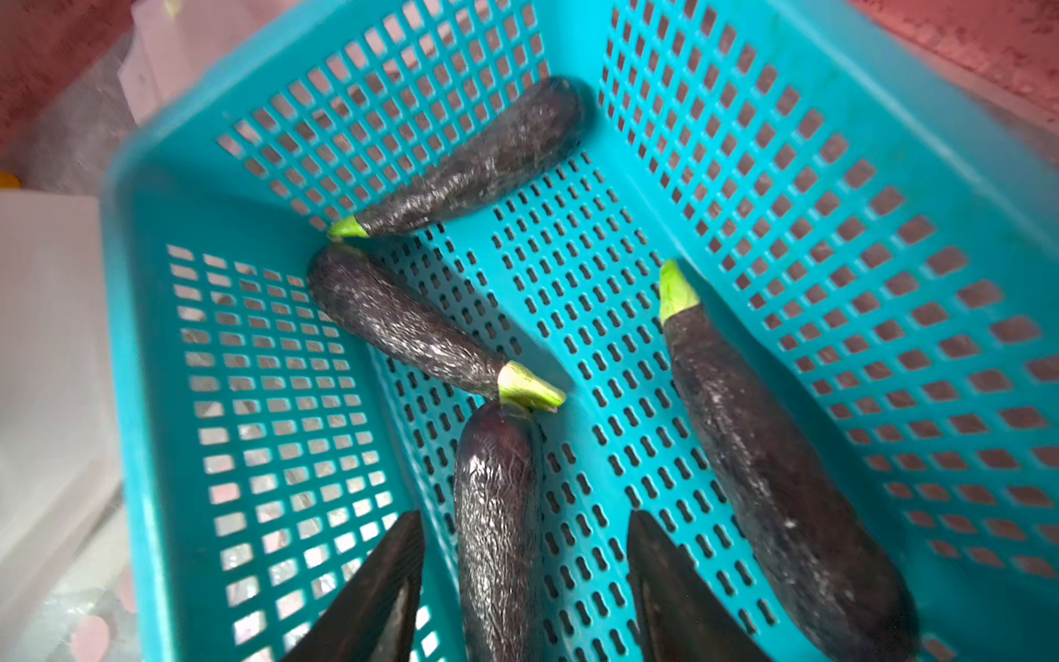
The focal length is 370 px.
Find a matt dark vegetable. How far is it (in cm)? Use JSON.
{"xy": [498, 456], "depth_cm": 17.1}
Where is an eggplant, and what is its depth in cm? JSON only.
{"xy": [836, 582], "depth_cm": 12.7}
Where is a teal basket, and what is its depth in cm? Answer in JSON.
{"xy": [781, 157], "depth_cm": 13.6}
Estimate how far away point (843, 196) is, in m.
0.121
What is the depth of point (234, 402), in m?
0.153
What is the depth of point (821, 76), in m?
0.111
